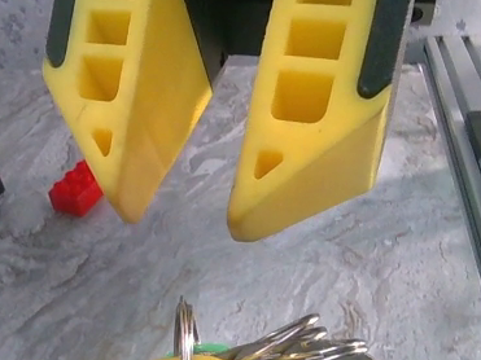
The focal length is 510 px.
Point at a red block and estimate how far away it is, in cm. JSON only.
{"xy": [78, 192], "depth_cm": 42.3}
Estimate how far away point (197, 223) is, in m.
0.402
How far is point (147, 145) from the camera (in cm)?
11.9
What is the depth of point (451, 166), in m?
0.420
